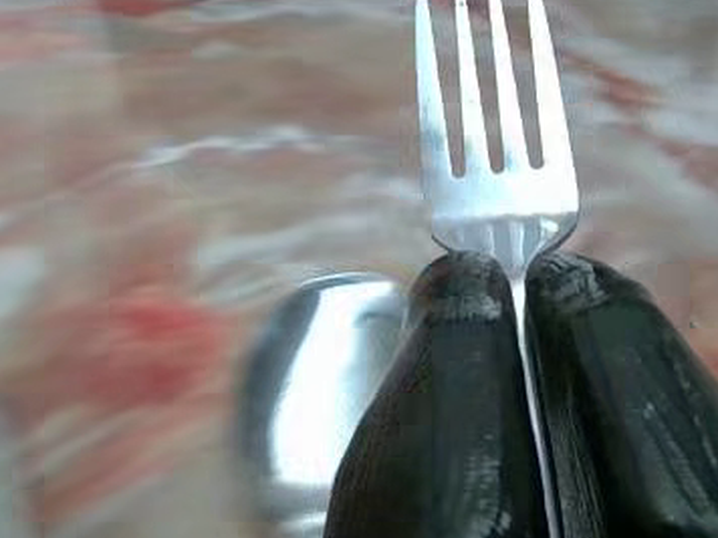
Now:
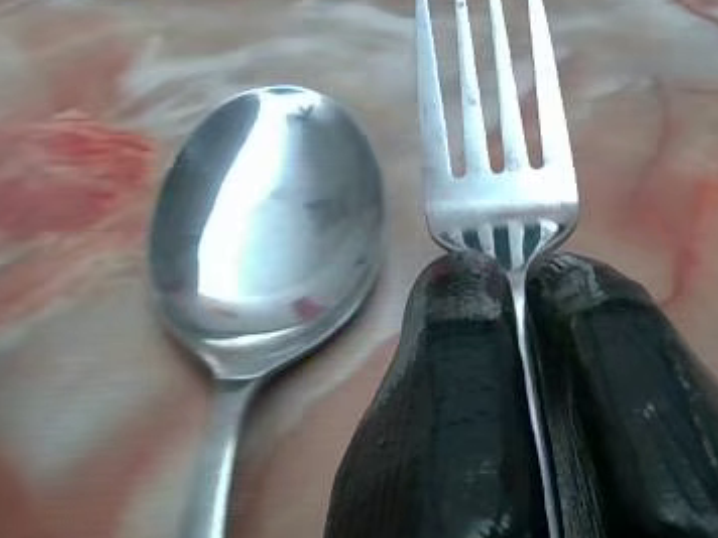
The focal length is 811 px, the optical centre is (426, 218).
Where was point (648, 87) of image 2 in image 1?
[664, 263]
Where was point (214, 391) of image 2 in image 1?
out of view
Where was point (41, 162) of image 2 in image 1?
[127, 337]
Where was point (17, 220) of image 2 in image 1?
[109, 395]
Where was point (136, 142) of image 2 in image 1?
[209, 317]
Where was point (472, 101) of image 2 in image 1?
moved
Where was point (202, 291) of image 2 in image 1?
[287, 473]
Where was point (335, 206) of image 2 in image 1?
hidden
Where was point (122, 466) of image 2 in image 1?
out of view
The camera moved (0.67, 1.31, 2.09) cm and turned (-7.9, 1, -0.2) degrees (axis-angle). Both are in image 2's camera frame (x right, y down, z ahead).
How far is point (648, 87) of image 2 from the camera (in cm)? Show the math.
Same point in image 1: (664, 263)
Lens distortion: small
Without the rotation = (664, 263) rotated by (7.9, -1, 0.2) degrees = (649, 152)
Parallax in y = 152 - 87 = 65 px
Pixels from centre = 152 - 218 = -66 px
Depth = (focal length * move down - pixels from centre * move ahead) / parallax = (811 * 1.31 - (-66) * 2.09) / 65 = (1062.41 - (-137.94)) / 65 = 1200.35 / 65 = 18.5 cm
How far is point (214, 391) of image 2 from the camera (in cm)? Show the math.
Same point in image 1: out of view, so can't triangulate
Estimated depth ≈ 11.9 cm
